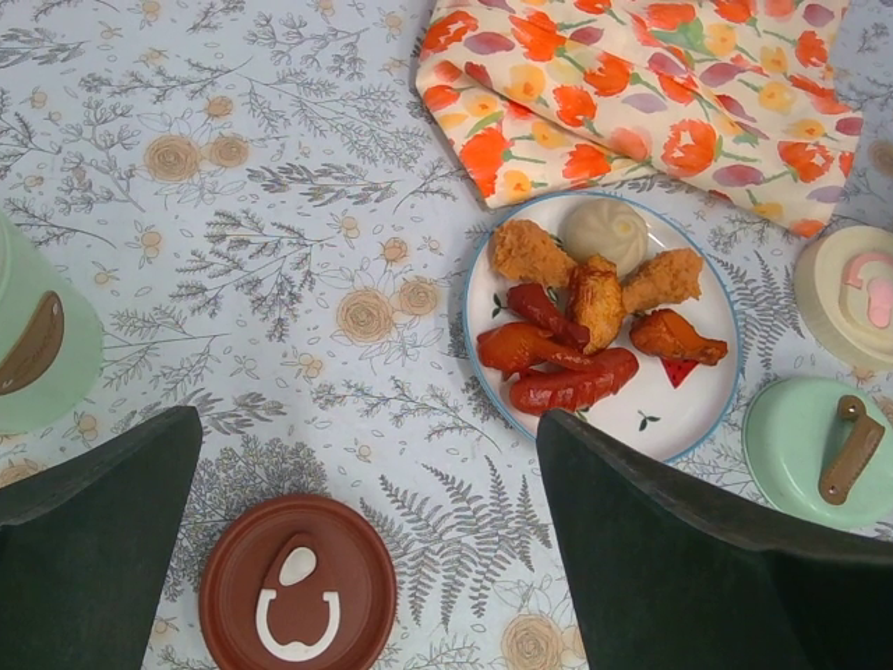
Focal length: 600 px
> I want to add a text label beside the green lid seen at (796, 433) on its side away from the gripper. Should it go to the right or left of the green lid seen at (796, 433)?
right
> If a left-to-right scan line sweeps across the photo, does it pass the gripper before or after the green lid seen at (796, 433)?
before
> If a pan meant to centre the dark red lid seen at (299, 575) went the right way but far too far, which edge of the view would the dark red lid seen at (299, 575) drift toward, left or right?
right
